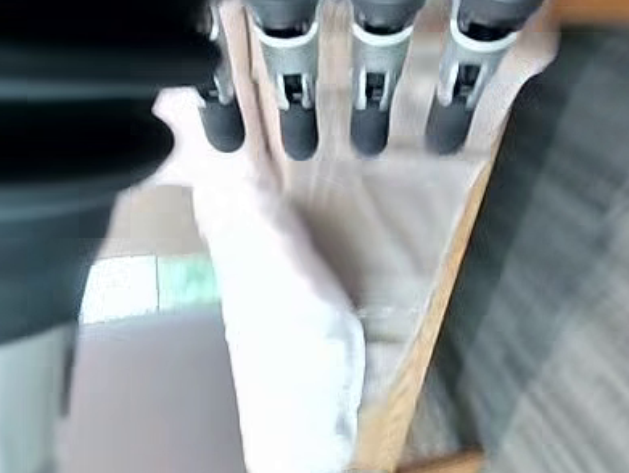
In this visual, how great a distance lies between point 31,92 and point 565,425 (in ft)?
3.380

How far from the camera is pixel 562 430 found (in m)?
0.920

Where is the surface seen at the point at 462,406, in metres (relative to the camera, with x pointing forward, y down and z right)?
(1.185, 0.394, 0.343)

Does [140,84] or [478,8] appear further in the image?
[478,8]

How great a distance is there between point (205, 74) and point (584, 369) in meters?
0.933

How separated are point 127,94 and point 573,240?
2.878 feet

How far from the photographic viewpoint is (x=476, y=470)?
3.866ft

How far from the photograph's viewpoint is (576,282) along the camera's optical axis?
836mm

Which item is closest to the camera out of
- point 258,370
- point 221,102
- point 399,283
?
point 221,102

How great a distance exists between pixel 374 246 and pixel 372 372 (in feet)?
0.898

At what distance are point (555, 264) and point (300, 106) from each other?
0.837 metres

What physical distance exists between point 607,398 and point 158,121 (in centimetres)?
92.4

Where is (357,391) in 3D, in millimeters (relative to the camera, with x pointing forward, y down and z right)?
(818, 250, 70)

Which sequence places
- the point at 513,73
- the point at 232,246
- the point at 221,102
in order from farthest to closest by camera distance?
the point at 232,246 > the point at 513,73 > the point at 221,102

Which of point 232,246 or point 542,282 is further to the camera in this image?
point 542,282

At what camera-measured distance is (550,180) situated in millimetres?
849

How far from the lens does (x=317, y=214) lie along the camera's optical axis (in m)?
0.612

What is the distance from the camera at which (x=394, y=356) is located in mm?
822

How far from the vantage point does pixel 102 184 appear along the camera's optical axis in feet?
0.322

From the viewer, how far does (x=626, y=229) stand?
742 mm

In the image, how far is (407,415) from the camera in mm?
966

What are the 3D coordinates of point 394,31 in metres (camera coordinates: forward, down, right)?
(0.126, -0.050, 0.020)

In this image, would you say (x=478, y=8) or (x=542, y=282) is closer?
(x=478, y=8)
